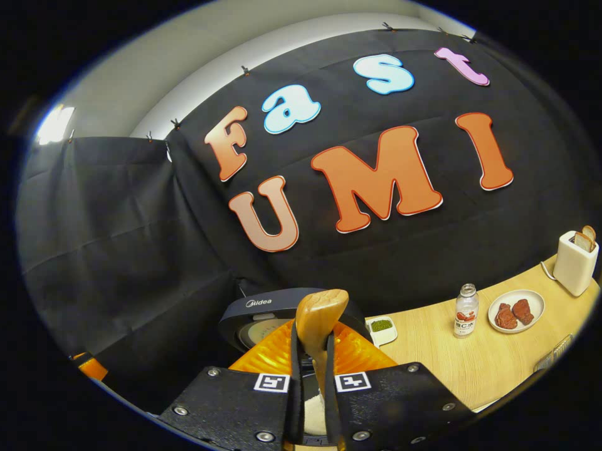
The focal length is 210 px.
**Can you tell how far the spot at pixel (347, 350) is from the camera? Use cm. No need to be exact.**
approximately 9 centimetres

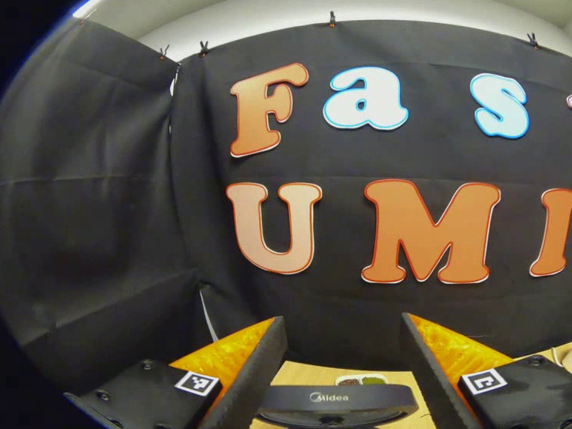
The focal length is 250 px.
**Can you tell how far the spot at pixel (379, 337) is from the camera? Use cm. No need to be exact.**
approximately 64 centimetres

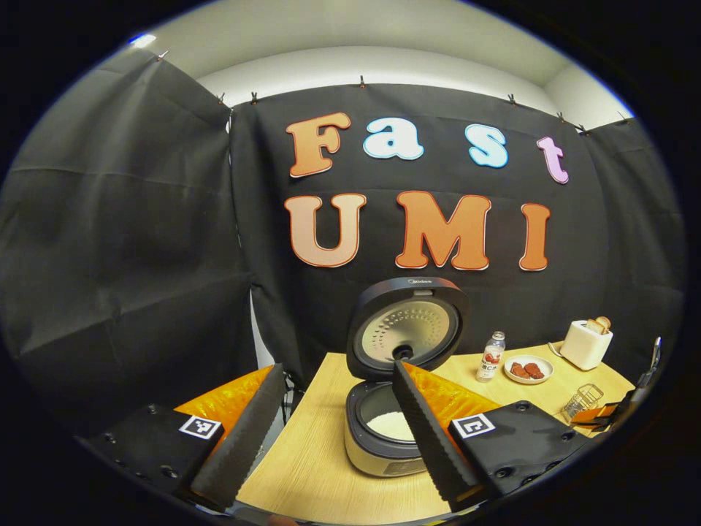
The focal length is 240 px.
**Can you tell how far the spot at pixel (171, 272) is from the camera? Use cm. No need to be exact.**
approximately 54 centimetres

